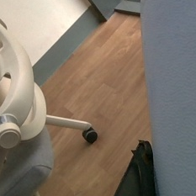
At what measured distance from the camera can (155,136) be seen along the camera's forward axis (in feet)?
0.27

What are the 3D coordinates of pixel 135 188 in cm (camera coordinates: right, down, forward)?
(0.8, 2.0, 7.4)

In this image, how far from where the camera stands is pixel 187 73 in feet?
0.24

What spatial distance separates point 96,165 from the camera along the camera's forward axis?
1.03 metres

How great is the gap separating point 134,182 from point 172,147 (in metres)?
0.01

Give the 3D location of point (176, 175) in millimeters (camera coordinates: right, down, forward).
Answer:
(18, 17, 74)

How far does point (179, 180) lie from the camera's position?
7.3 cm

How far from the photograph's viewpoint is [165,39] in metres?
0.08

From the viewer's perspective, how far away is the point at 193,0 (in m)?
0.07

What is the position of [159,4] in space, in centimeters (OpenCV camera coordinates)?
(1.5, -2.3, 8.1)

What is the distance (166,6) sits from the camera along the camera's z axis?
0.08m

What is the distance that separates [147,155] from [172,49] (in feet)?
0.09

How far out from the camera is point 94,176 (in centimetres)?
100.3

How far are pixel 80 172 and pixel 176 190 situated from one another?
3.280ft

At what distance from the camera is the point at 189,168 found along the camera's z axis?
7.1 centimetres
